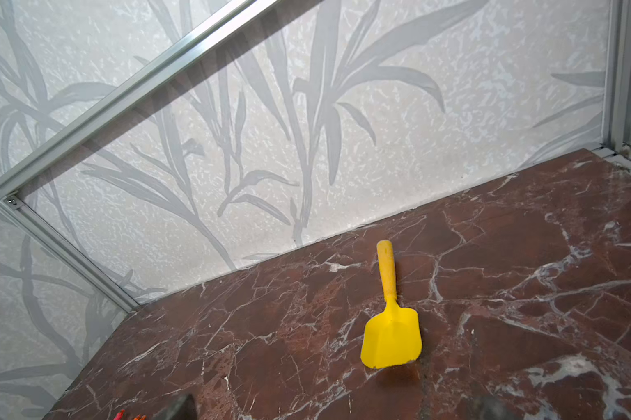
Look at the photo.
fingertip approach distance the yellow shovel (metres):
0.181
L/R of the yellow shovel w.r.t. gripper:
right
